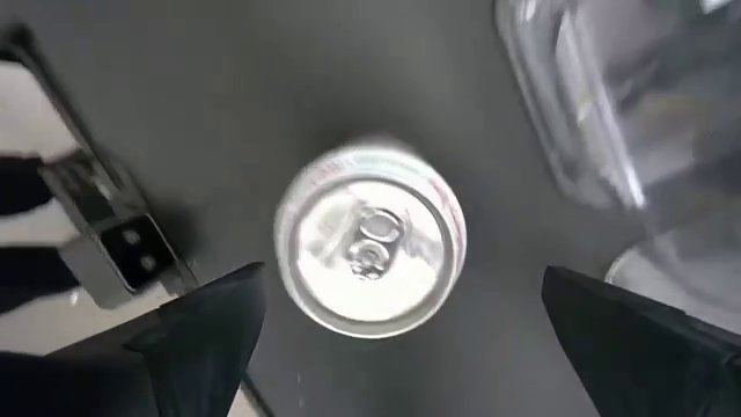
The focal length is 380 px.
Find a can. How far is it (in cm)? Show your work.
Position in the image: (372, 224)
Edge pixels: (301, 172), (438, 310)
Size in the image = √((438 − 301)² + (310 − 172)²) = 194 px
True size ≈ 6.8 cm
Distance from the camera = focal length × true size ÷ size in the image = 380 × 6.8 ÷ 194 = 13.3 cm
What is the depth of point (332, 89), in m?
0.227
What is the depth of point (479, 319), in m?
0.258
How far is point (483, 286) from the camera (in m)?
0.252
